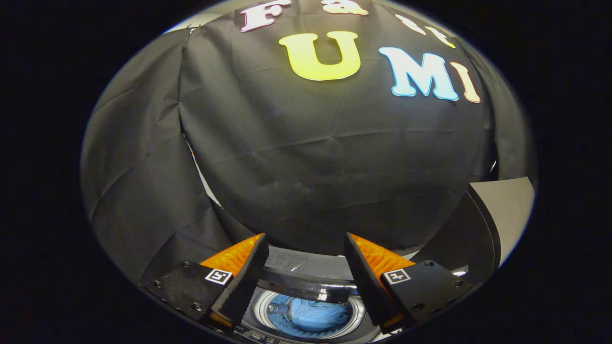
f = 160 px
(1) How far back from the lens is the surface at [184, 231]?
A. 770 millimeters B. 461 millimeters
Solution: B
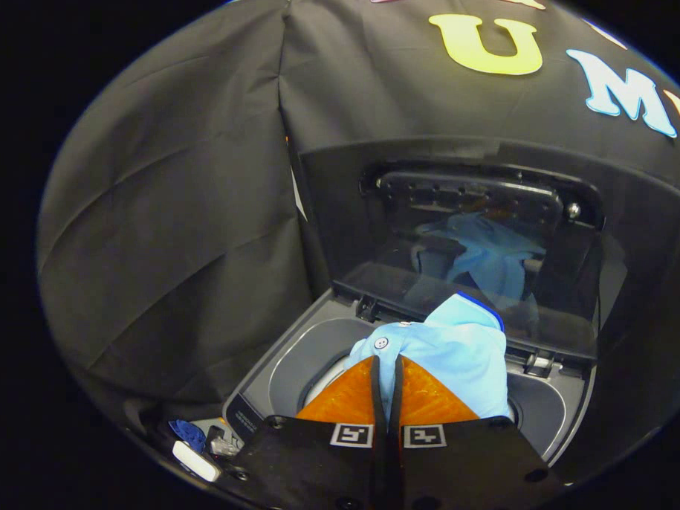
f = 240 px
(2) How far back from the lens is the grey top-load washing machine at pixel [298, 358]?
A. 426 millimeters B. 293 millimeters
Solution: B
